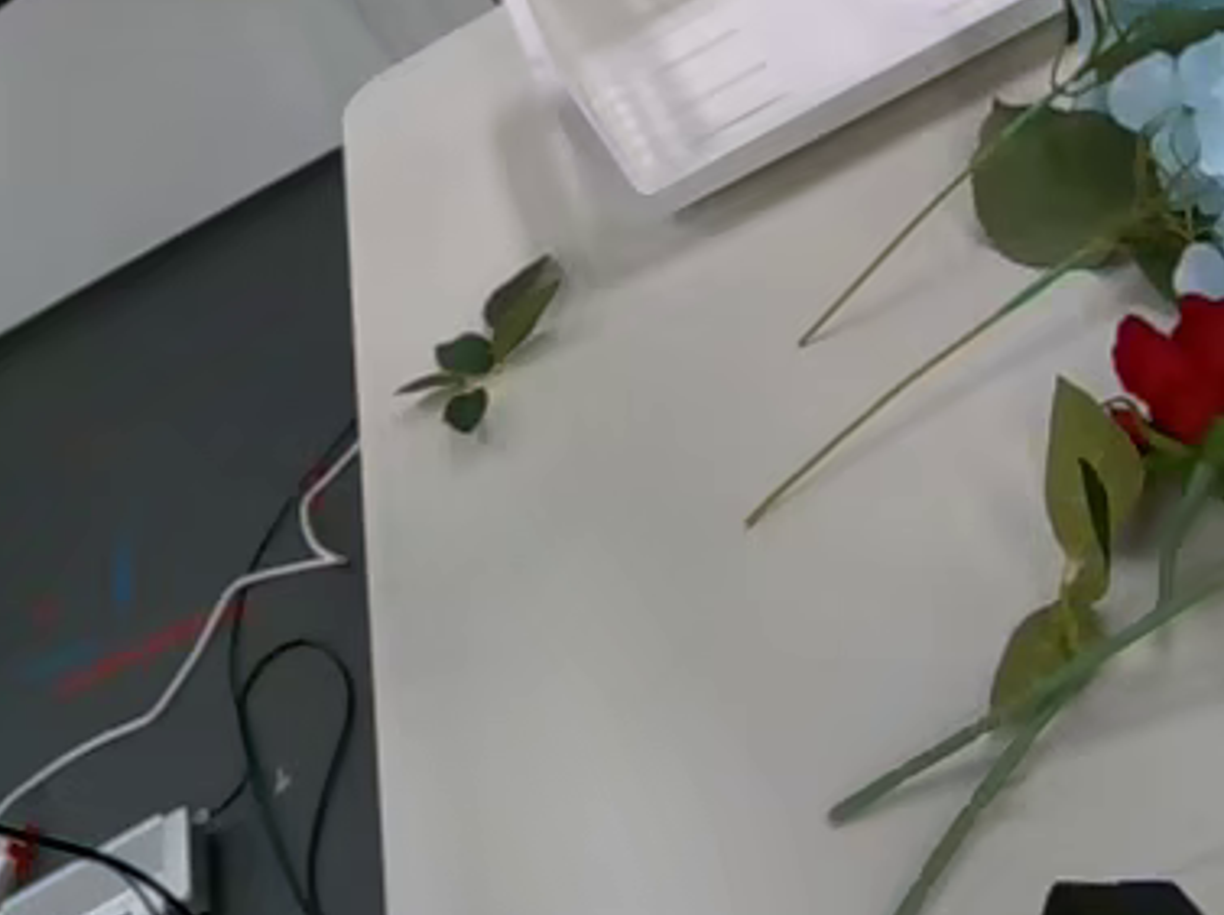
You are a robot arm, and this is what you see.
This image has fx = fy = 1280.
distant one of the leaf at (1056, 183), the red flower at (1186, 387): leaf
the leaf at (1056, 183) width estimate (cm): 8
